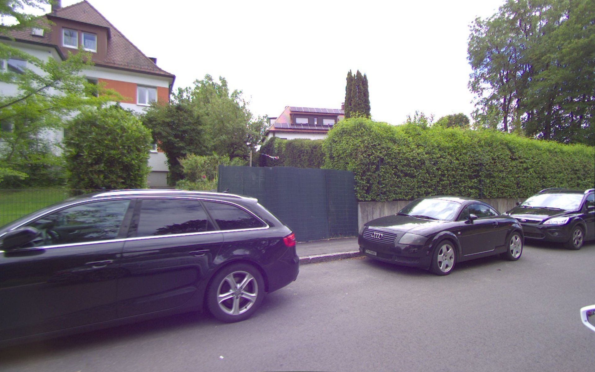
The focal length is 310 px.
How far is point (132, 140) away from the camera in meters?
6.85

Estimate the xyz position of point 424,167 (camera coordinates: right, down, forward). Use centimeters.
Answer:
(418, -67, 1021)

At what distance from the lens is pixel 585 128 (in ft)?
62.8

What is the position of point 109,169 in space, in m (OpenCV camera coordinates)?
(-4.04, -0.38, 6.47)

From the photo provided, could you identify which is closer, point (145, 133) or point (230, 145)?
point (145, 133)

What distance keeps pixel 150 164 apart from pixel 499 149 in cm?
1272

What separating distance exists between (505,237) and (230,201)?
606 cm

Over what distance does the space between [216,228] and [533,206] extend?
8.90 m

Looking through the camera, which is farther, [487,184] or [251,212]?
[487,184]

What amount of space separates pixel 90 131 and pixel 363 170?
22.8 ft

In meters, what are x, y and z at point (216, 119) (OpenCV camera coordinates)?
(-4.93, -3.92, 18.01)

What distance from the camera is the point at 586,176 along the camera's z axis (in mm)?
15309

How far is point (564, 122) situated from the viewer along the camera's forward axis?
71.3 ft

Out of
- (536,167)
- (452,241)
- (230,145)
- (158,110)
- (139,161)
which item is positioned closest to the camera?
(452,241)

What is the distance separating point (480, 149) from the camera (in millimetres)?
11856

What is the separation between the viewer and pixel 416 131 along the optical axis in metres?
10.8

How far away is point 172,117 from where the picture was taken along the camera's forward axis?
1481 centimetres

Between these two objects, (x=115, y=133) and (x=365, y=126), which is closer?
(x=115, y=133)

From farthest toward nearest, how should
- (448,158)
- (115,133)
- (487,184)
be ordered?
1. (487,184)
2. (448,158)
3. (115,133)

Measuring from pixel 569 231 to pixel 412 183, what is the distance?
4.00 meters

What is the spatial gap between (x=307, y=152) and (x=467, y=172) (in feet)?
19.6

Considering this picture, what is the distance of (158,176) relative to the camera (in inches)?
777

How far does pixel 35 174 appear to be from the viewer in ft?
42.3
